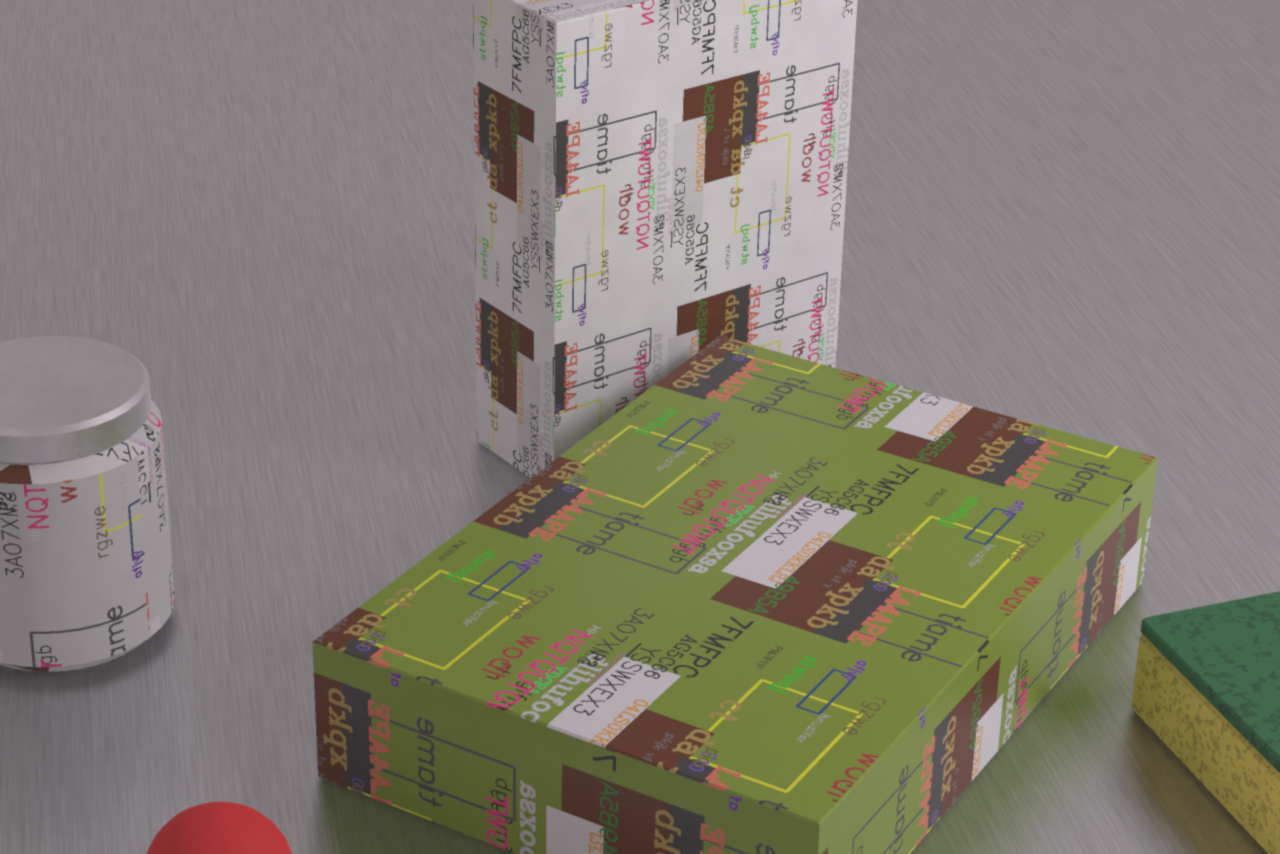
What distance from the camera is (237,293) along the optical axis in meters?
1.35

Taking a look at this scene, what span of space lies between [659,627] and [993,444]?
196mm

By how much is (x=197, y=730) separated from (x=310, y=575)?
116mm

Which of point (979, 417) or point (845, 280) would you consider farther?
point (845, 280)

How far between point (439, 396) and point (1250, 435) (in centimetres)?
36.8

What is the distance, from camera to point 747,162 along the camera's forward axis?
1.18m

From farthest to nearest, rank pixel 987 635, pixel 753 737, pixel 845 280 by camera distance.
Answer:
pixel 845 280 → pixel 987 635 → pixel 753 737

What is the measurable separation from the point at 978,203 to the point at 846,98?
0.29 m

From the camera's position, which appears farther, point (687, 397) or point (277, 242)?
point (277, 242)

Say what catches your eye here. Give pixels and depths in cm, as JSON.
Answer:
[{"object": "box", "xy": [738, 620], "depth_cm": 98.5}]

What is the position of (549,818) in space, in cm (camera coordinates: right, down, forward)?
(-3.1, 13.4, 94.2)

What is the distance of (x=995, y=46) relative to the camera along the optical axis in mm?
1684

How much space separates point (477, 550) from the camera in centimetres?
102.5

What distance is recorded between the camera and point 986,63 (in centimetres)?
165.8

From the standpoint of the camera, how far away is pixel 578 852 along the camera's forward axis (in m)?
0.94

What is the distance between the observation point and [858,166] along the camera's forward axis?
1.51 m

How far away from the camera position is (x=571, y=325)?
115.0cm

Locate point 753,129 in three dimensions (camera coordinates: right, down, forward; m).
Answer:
(0.048, -0.126, 1.170)
